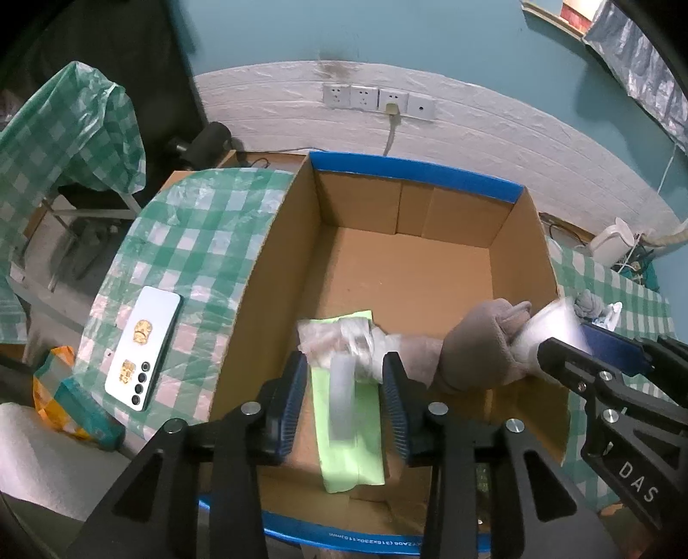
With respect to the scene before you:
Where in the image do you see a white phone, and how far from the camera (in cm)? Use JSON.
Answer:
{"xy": [142, 348], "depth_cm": 25.2}

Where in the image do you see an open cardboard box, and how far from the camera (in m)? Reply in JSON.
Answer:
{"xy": [275, 275], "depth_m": 0.210}

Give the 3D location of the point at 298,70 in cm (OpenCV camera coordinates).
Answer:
(-13.0, -66.1, 58.1)

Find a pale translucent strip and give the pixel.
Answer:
[342, 400]

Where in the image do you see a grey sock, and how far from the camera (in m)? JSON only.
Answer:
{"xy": [481, 348], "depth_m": 0.165}

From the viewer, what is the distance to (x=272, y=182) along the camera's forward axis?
35.2cm

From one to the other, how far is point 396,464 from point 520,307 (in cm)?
17.4

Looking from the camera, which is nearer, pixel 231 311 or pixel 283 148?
pixel 231 311

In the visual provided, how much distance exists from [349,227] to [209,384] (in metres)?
0.250

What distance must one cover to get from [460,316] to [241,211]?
317 millimetres

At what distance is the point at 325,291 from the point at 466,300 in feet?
0.522

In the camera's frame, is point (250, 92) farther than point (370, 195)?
Yes

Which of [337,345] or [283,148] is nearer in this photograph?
[337,345]

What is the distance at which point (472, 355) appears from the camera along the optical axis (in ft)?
0.569

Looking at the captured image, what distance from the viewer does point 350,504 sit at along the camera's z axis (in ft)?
0.548

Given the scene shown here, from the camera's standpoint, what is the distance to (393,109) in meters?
0.641

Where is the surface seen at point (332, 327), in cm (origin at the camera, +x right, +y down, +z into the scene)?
(-0.8, 3.2, 22.1)

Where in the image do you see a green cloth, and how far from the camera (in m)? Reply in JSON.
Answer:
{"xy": [350, 447], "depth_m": 0.205}

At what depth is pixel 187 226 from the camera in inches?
13.51

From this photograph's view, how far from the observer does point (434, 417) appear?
0.230 ft

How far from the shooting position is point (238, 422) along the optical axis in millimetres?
68

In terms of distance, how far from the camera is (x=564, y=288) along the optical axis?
276 millimetres
